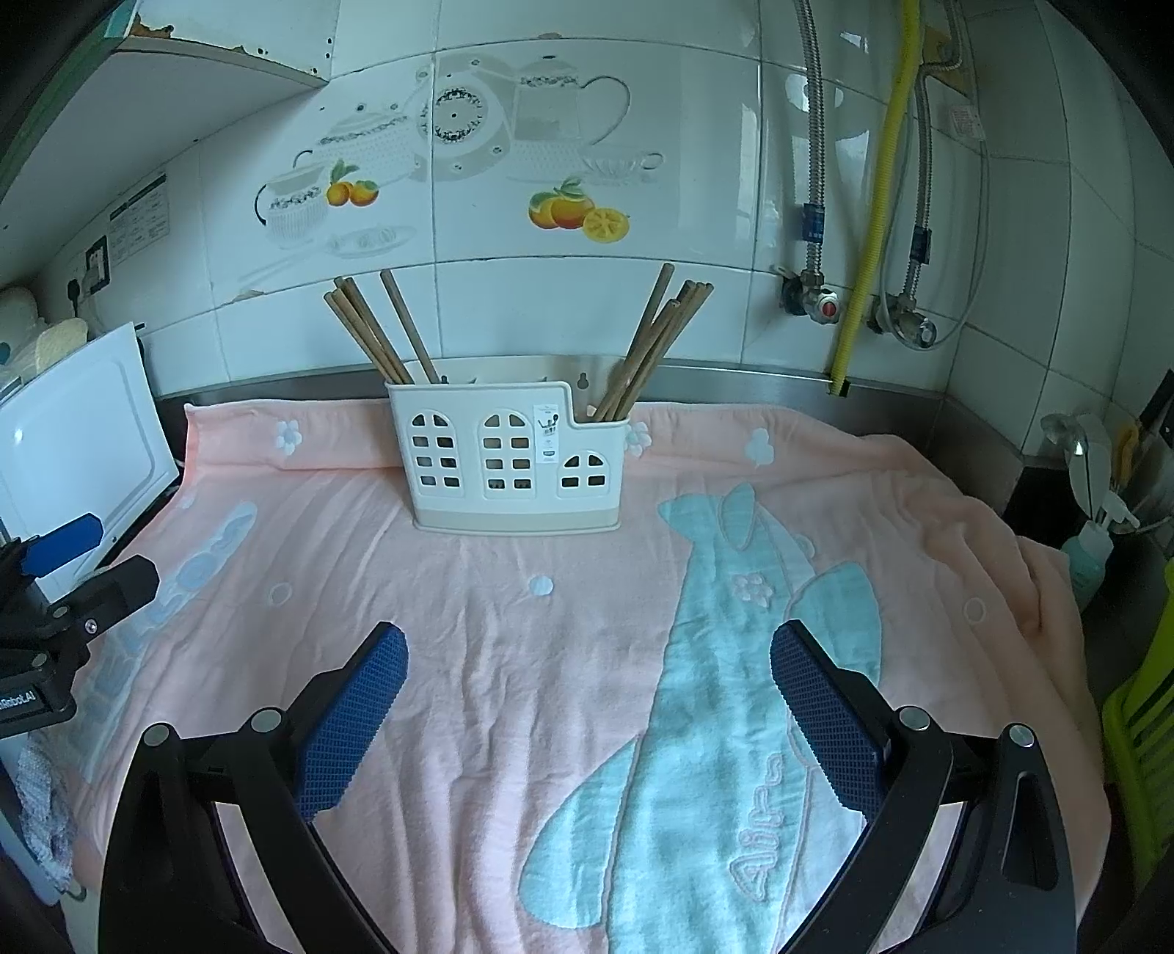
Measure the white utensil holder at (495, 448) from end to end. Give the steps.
Real size ≈ 18.7 cm
Edge pixels: (401, 448), (625, 444)
Size in the image = sqrt((625 - 401)^2 + (448 - 444)^2) = 224 px
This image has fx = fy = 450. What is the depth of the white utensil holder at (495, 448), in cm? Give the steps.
Distance from the camera = focal length * real size / size in the image = 450 * 18.7 / 224 = 37.6 cm
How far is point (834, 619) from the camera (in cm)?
31.3
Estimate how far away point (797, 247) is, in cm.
38.8
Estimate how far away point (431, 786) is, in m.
0.209
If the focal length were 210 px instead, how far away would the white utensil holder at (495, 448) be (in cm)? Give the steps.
Distance from the camera = focal length * real size / size in the image = 210 * 18.7 / 224 = 17.5 cm
